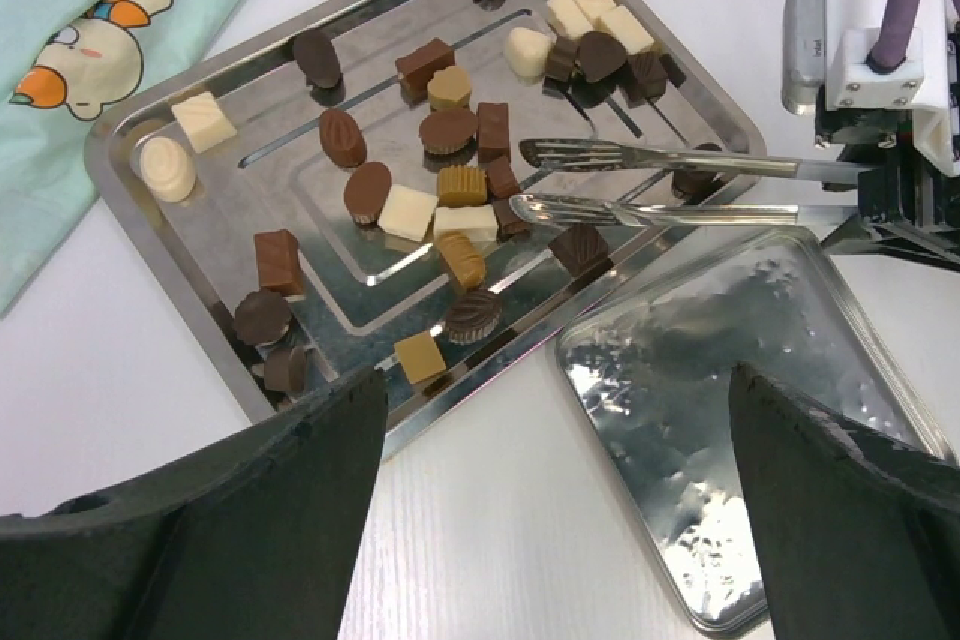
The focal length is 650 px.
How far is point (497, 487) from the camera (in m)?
0.34
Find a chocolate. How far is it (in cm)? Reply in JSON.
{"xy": [345, 147], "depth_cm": 37.7}
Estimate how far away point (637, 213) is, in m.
0.34
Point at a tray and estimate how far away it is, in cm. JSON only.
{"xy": [754, 305], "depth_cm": 39.2}
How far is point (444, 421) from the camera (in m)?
0.35
